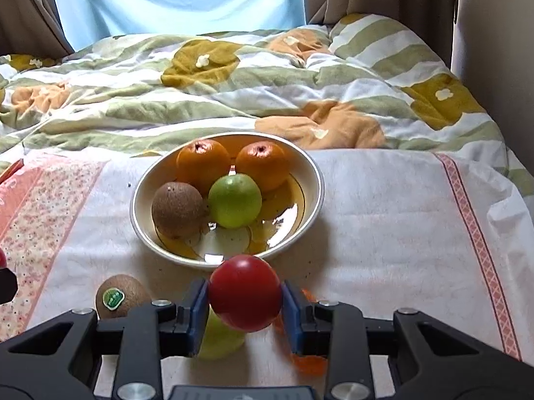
[request] If you cut the picture in two and binned the half without the kiwi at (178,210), which half, right or left, did you bin?
[reply] right
[request] If this photo were rotated 180 degrees, would the kiwi end up left of centre?
[reply] no
